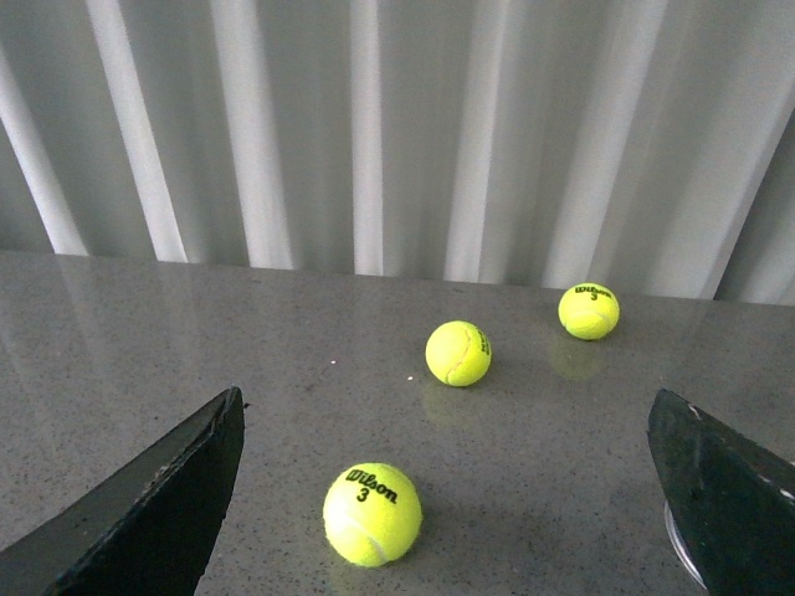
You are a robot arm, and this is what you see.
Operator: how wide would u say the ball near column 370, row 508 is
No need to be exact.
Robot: 3 inches
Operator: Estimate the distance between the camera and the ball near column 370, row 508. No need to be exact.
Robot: 13 inches
